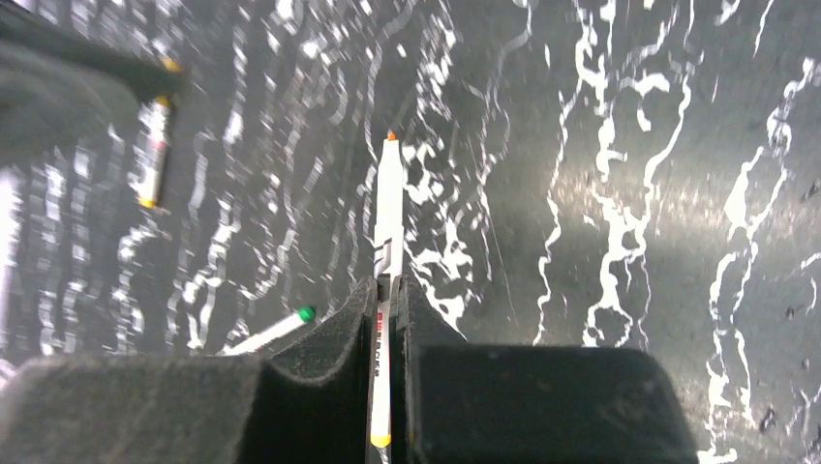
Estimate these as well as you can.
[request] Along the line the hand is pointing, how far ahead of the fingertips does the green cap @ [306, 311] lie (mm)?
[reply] Approximately 84 mm.
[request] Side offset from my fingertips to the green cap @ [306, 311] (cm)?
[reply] 7.2 cm left, roughly.
